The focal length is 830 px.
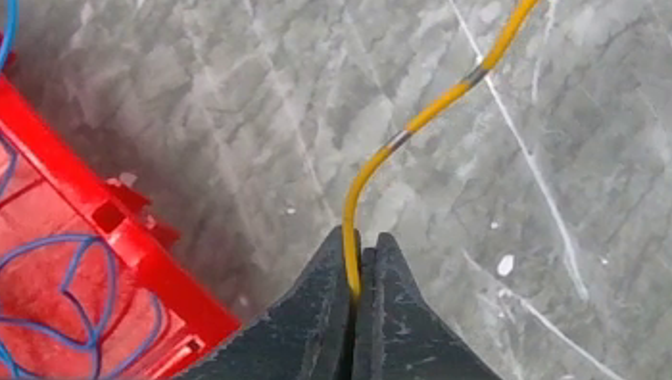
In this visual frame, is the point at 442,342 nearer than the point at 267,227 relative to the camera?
Yes

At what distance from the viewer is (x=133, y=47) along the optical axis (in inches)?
12.40

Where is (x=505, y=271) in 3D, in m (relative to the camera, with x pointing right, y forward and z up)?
(0.064, 0.307, -0.030)

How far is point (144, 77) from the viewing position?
12.34 inches

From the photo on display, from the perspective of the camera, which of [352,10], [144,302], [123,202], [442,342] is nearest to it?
[442,342]

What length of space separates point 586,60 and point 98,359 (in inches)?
8.35

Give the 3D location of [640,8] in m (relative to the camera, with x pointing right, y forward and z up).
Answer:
(0.123, 0.321, 0.073)

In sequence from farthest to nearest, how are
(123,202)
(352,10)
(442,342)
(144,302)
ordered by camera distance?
1. (352,10)
2. (144,302)
3. (123,202)
4. (442,342)

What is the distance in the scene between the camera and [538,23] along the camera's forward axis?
32.0cm

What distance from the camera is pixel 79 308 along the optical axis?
294mm

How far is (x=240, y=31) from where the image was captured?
31.7 cm

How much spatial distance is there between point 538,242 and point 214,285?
0.12 meters

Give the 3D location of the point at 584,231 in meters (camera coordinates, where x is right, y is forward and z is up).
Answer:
(0.095, 0.310, -0.016)

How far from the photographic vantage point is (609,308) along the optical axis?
1.005 feet

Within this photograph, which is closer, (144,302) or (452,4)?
(144,302)

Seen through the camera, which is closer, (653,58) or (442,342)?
(442,342)

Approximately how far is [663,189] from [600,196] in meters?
0.03

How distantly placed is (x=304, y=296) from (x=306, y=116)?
8.20 inches

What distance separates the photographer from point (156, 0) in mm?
317

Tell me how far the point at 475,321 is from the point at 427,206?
0.05 m

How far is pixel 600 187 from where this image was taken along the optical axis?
0.31m

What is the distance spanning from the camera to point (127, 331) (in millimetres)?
298

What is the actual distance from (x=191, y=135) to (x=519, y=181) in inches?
4.89
